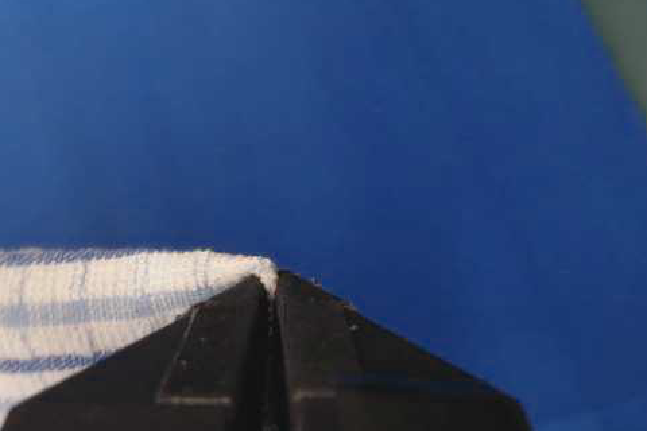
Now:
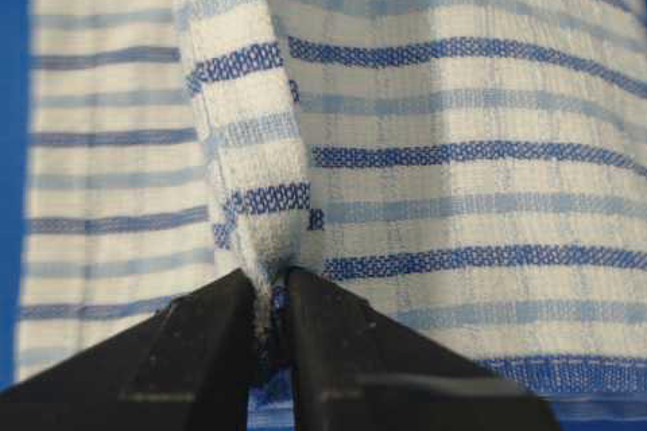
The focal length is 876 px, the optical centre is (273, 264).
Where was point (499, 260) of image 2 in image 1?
out of view
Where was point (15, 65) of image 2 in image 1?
out of view
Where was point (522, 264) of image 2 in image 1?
out of view
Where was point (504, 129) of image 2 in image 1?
out of view
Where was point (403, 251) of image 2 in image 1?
out of view
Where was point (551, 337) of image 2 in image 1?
out of view
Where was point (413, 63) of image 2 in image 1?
out of view
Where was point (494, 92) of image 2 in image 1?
out of view
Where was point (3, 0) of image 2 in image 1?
out of view
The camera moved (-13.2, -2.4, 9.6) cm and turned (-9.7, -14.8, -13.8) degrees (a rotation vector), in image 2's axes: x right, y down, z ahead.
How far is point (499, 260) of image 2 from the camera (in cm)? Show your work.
Match in image 1: out of view, so can't triangulate
Depth ~ 21.0 cm
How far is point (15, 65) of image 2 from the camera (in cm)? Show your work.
Match in image 1: out of view, so can't triangulate
Depth ~ 27.6 cm
